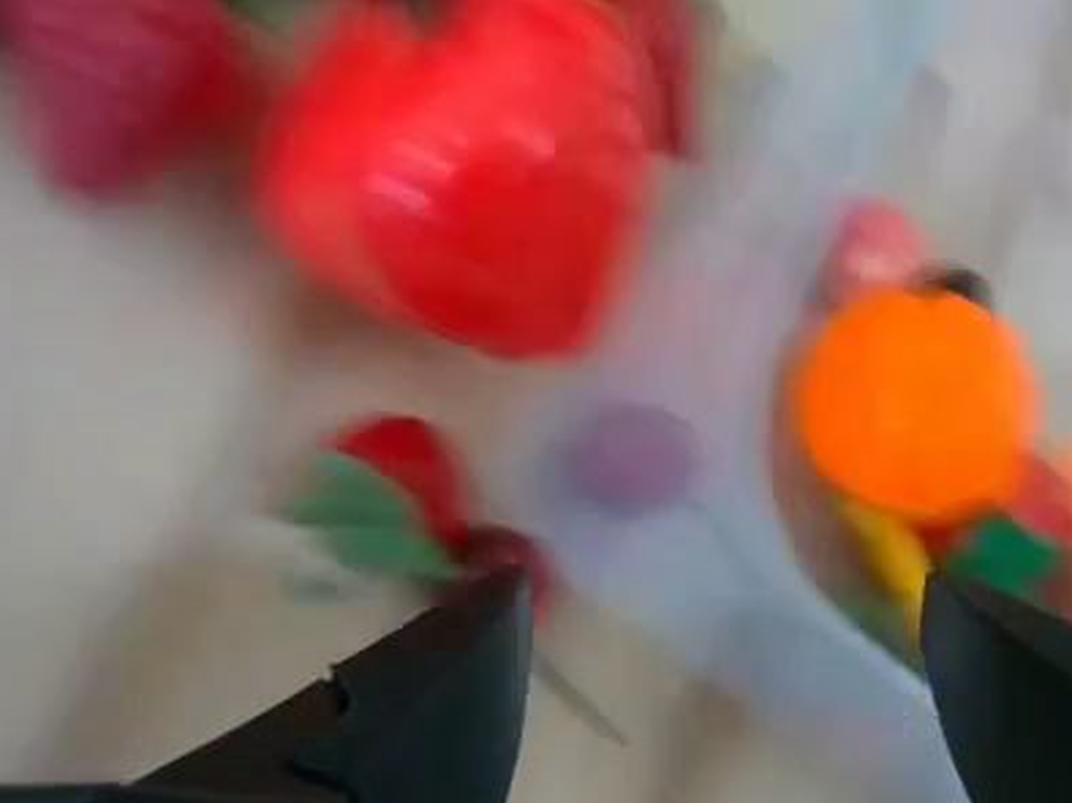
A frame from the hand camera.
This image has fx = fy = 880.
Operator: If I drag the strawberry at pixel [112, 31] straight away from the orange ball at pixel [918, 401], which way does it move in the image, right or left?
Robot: Left.
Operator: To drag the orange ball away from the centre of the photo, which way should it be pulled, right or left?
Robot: Right.
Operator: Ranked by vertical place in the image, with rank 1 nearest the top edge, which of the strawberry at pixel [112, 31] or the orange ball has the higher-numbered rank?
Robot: The orange ball.
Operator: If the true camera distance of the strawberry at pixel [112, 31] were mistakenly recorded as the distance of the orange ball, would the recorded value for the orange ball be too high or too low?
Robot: Too low.
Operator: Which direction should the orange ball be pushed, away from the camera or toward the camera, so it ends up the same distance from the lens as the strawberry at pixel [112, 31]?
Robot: Toward the camera.
